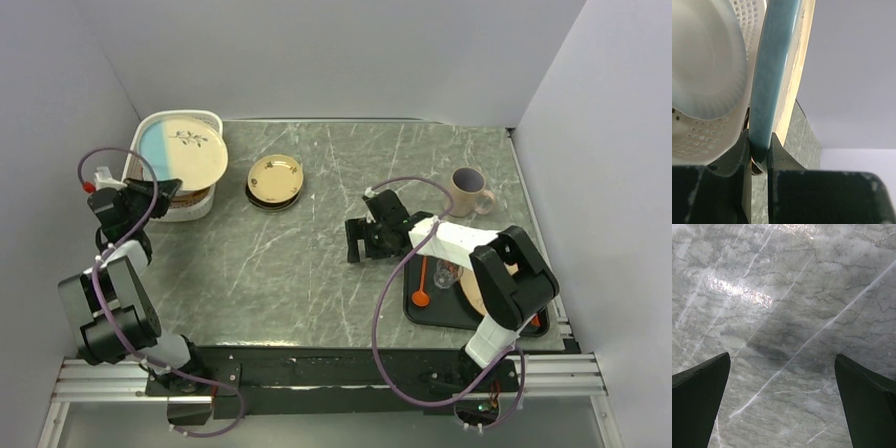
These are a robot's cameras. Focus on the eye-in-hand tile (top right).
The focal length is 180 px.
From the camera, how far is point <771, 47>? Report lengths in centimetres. 8.6cm
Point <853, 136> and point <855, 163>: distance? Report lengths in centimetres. 18.0cm
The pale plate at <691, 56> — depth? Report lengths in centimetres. 25.3cm
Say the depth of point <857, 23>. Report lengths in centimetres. 43.7cm
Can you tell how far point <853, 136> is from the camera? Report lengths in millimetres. 942mm
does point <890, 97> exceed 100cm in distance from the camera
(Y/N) N
